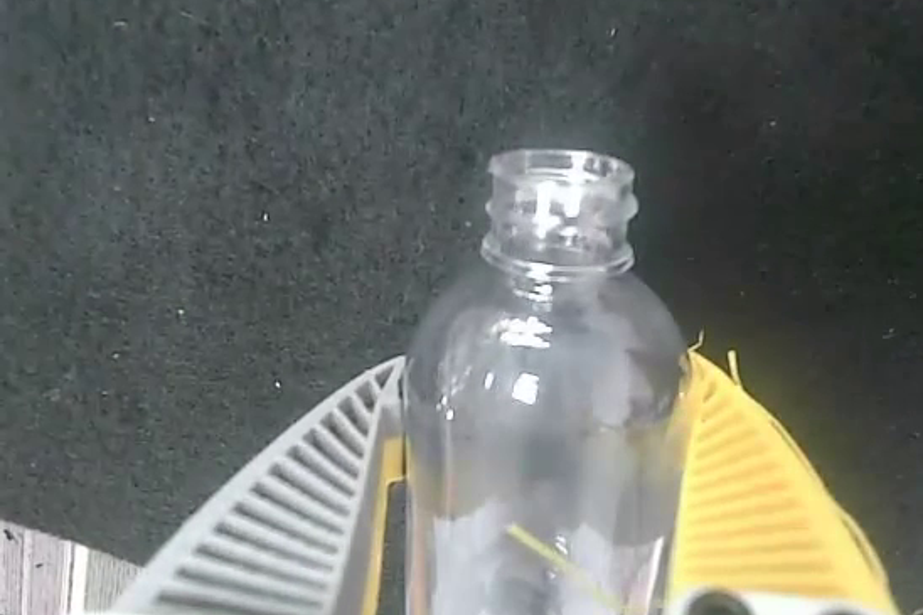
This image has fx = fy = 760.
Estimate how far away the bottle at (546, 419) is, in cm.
11.2
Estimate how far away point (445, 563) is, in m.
0.113
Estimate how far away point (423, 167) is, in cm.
15.1
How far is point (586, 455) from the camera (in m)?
0.105
